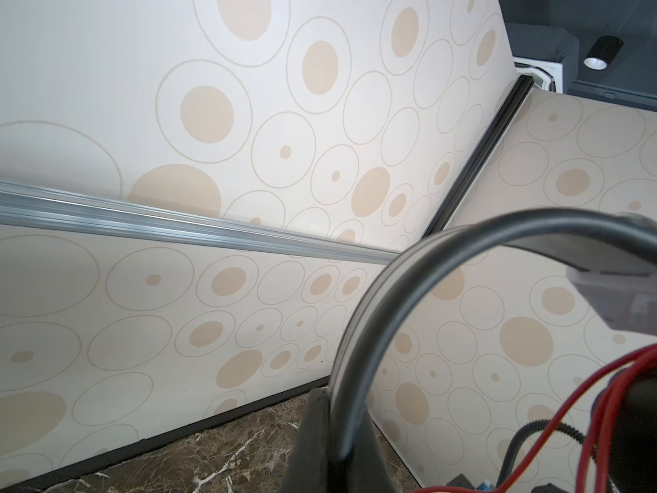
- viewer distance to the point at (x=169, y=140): 312 mm.
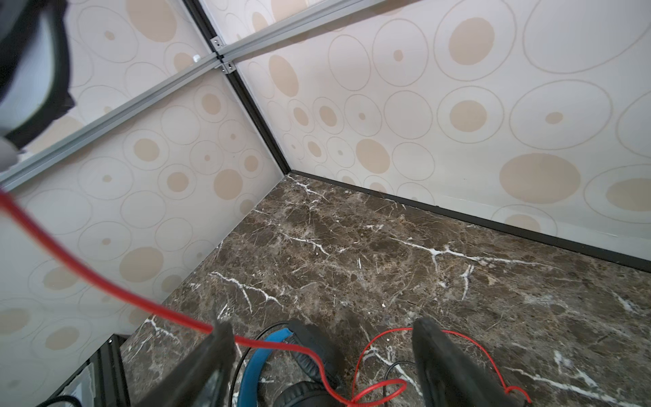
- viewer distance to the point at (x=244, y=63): 687 mm.
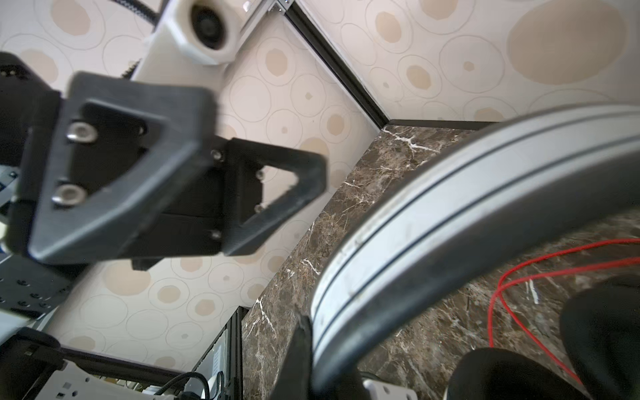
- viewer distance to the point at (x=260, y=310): 631 mm.
